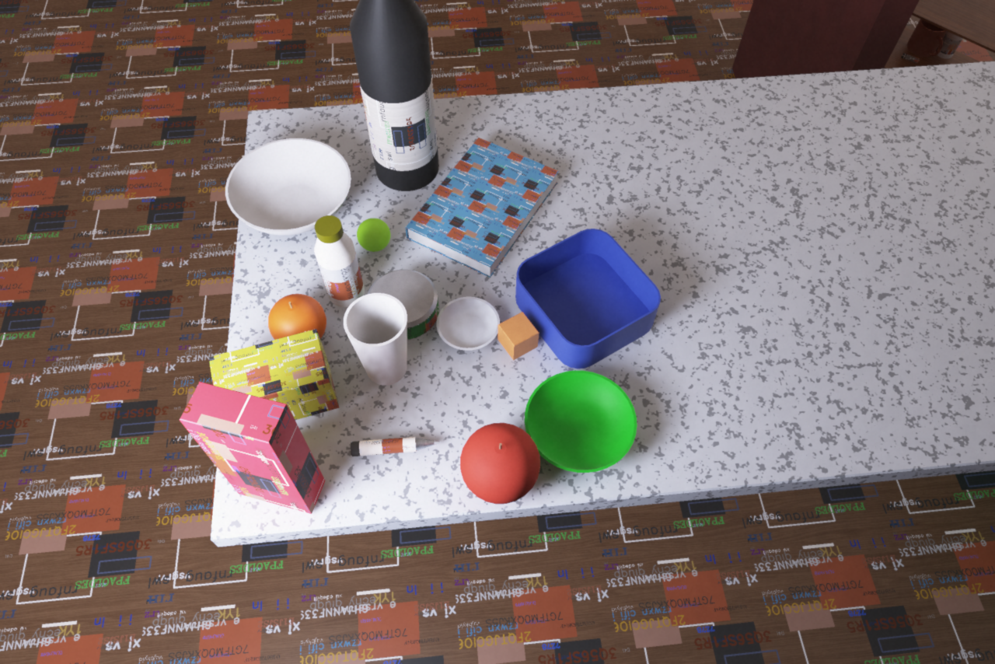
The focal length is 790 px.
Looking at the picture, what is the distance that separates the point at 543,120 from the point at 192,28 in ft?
5.806

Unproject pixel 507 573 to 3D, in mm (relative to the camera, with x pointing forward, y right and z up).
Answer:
(1579, 19, -483)

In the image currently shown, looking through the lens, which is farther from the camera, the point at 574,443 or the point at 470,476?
the point at 574,443

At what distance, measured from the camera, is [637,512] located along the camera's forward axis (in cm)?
164.6

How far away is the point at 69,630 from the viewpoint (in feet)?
4.979

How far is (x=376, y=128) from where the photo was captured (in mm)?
986

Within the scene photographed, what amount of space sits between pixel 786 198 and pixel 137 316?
1509 mm

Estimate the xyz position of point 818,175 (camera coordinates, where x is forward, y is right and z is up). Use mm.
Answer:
(1091, 445, 217)

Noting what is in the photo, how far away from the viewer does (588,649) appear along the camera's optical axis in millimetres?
1505

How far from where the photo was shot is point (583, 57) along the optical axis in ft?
7.827

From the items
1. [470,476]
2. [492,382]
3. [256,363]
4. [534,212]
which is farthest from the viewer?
[534,212]

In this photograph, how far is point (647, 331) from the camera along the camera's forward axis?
0.954 m

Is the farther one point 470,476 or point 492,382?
point 492,382

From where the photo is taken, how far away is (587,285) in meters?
0.988

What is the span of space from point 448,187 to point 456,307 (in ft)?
0.595

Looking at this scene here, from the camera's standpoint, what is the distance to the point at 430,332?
37.58 inches

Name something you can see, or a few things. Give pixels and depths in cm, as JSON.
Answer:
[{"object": "bottle", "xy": [337, 262], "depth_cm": 89.6}, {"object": "box", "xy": [281, 373], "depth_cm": 84.3}]

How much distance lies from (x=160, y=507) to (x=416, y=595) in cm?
57.2
